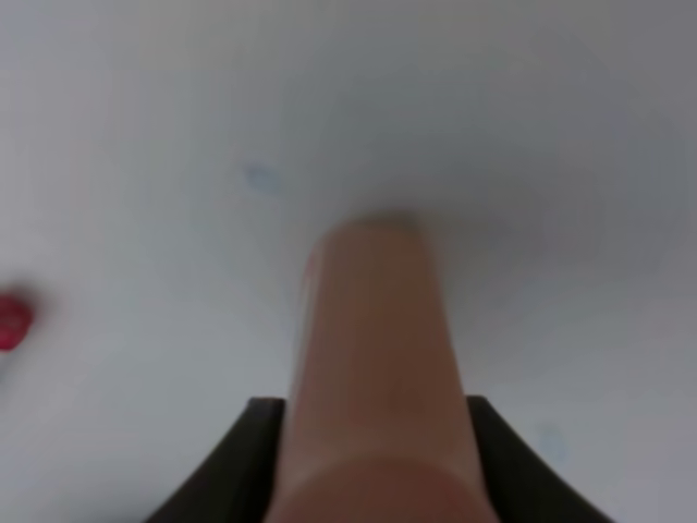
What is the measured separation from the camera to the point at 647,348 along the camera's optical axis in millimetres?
186

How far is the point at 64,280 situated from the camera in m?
0.17

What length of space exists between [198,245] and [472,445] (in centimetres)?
9.7

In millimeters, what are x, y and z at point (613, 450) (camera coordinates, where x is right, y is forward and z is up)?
(81, 200, -56)

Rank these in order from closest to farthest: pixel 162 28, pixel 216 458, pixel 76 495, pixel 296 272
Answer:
pixel 216 458
pixel 162 28
pixel 296 272
pixel 76 495

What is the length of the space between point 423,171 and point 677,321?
0.08 metres

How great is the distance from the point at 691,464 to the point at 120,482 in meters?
0.17

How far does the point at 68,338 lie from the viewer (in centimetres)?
18.0

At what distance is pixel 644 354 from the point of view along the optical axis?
0.19 metres

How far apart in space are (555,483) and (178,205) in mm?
114

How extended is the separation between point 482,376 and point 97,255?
0.11m

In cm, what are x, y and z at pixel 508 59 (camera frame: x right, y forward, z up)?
(3.8, 15.4, 4.8)

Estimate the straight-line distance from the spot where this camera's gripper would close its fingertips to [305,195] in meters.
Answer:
0.07

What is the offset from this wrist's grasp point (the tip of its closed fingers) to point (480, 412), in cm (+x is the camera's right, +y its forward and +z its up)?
(1.7, -1.2, 0.7)

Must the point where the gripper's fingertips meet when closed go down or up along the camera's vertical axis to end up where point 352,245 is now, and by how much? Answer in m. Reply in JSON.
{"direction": "up", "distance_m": 0.035}

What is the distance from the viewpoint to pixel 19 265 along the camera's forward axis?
171 mm

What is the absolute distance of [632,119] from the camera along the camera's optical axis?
161 millimetres

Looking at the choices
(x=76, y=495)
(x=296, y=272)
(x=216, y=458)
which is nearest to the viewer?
(x=216, y=458)

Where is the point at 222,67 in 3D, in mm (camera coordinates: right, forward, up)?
(-29, 153, 46)

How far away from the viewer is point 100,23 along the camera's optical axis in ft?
0.49

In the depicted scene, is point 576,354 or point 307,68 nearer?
point 307,68

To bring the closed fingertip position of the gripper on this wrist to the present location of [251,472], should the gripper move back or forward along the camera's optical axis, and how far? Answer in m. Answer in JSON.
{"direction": "back", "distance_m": 0.028}

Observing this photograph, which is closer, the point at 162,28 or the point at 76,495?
the point at 162,28

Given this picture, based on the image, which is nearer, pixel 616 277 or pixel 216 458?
pixel 216 458

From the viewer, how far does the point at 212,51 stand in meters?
0.15

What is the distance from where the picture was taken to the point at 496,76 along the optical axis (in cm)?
15.6

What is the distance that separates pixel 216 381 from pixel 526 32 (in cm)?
12.2
